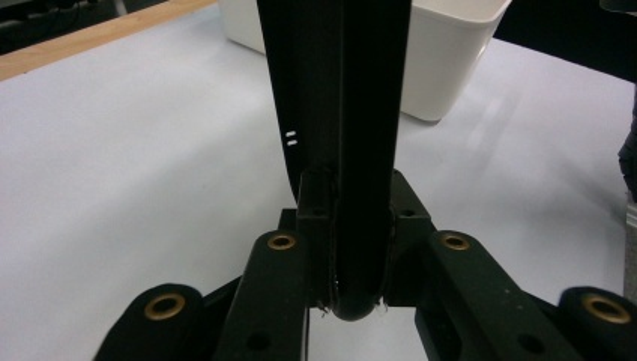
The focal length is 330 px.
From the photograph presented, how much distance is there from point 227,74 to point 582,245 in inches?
12.95

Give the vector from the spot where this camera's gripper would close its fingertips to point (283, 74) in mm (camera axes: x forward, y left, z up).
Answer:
(49, 28, 59)

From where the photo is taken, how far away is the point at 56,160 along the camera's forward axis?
23.7 centimetres

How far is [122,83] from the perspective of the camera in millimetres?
305

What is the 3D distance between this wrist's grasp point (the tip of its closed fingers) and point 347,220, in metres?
0.035

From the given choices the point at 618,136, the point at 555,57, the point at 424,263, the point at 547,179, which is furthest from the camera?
the point at 555,57

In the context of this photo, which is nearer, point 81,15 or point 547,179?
point 547,179

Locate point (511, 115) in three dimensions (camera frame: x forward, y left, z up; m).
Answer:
(0.318, -0.191, 0.064)

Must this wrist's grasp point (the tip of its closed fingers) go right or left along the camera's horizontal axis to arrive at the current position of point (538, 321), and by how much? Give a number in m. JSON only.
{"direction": "right", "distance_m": 0.025}

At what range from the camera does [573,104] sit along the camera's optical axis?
1.112 feet

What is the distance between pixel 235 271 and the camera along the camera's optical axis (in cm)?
19.0

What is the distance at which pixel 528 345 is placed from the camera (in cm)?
4.9

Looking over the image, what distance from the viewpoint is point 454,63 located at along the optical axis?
0.245 m

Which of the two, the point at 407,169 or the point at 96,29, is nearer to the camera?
the point at 407,169

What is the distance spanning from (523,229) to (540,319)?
0.672 ft

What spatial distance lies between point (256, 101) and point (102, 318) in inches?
8.02

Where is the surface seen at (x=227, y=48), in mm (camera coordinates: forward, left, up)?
(361, 100, 146)

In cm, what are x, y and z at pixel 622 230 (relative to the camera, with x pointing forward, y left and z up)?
(23.2, -22.0, -3.6)

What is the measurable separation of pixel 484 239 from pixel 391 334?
0.312 feet

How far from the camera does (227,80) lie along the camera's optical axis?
319 millimetres

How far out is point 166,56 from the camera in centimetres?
34.3

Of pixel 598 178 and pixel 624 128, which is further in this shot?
pixel 624 128

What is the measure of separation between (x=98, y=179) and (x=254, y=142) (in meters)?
0.114

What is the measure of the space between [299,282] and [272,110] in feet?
0.811

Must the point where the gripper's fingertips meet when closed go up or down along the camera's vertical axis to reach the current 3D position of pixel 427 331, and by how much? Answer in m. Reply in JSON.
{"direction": "down", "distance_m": 0.028}

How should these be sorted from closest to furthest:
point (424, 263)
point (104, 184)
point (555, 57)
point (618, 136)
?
point (424, 263) → point (104, 184) → point (618, 136) → point (555, 57)

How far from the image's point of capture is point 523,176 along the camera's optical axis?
262mm
